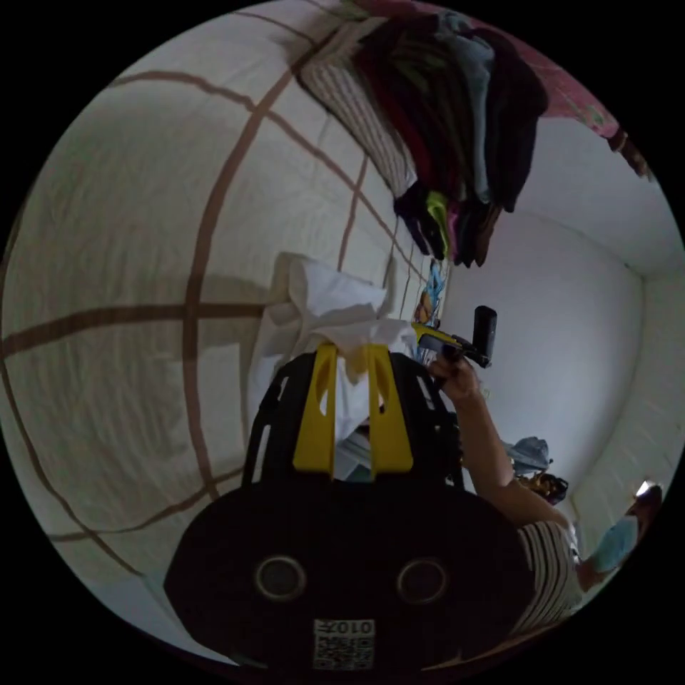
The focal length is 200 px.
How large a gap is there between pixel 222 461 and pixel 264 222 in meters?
0.305

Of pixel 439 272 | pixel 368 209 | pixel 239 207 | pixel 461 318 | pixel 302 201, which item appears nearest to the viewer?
pixel 239 207

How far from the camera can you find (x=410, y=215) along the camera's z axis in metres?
0.448

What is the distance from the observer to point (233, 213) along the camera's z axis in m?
0.154

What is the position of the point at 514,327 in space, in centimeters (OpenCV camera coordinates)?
(163.8, -21.6, 153.4)

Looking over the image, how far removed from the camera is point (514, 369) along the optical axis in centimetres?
155.9

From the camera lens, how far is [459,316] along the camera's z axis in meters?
1.886

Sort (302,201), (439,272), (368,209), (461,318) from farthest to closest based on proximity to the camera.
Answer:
1. (461,318)
2. (439,272)
3. (368,209)
4. (302,201)

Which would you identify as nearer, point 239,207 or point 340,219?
point 239,207

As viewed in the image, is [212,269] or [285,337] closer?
[212,269]

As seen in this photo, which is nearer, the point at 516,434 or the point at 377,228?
the point at 377,228

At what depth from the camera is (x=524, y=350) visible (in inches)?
58.66

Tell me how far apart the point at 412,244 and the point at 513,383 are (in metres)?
1.840

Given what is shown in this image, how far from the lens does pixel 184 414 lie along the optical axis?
0.165 metres

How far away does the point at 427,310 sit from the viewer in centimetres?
106.3

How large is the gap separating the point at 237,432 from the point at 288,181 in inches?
12.96

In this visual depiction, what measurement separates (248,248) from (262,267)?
0.094 ft

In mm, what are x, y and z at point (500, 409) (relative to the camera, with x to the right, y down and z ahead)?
(1593, 615, 1656)

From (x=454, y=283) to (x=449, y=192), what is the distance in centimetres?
179.5

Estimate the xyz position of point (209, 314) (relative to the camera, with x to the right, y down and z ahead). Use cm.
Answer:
(-13.5, -3.5, 17.0)

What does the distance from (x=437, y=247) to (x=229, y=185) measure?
699mm

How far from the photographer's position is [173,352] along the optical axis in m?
0.146

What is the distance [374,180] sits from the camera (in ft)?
1.105
